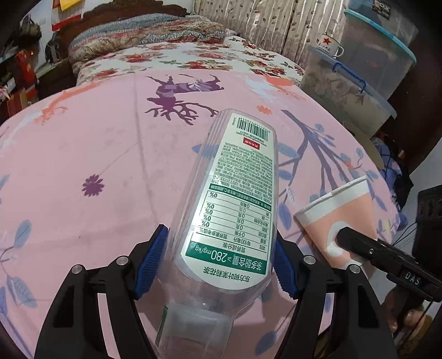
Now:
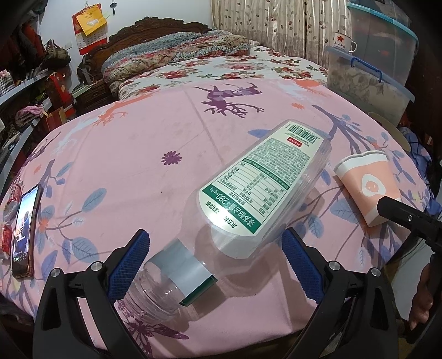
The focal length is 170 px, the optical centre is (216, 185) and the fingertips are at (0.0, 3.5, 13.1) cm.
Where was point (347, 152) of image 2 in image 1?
[318, 179]
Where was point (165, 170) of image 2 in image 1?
[85, 204]
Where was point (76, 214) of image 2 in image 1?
[10, 249]
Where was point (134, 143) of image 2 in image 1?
[60, 156]
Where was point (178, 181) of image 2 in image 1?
[97, 221]
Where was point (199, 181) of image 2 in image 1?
[120, 224]
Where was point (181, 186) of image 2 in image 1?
[99, 230]
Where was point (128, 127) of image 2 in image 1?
[60, 130]
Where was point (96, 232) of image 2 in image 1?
[29, 274]
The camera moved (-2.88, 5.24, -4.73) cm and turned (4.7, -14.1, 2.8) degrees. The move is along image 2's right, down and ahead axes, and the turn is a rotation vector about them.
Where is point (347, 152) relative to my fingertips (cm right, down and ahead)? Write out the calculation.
In image 1: (318, 179)
Lens distortion: too large to triangulate
Depth ≈ 21.6 cm
Right of the camera ≈ 21.8 cm
Down from the camera ≈ -5.5 cm
From the fingertips = (right, down, depth) - fingertips = (21.8, -5.5, 21.6) - (0.0, 3.5, 13.1) = (21.8, -9.0, 8.5) cm
Is that point where the fingertips would close? no
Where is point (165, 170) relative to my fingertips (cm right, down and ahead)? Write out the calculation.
In image 1: (85, 204)
Lens distortion: too large to triangulate
Depth ≈ 19.7 cm
Right of the camera ≈ -6.1 cm
Down from the camera ≈ -1.8 cm
From the fingertips = (right, down, depth) - fingertips = (-6.1, -1.8, 19.7) - (0.0, 3.5, 13.1) = (-6.1, -5.3, 6.6) cm
Is that point where the fingertips would close? no
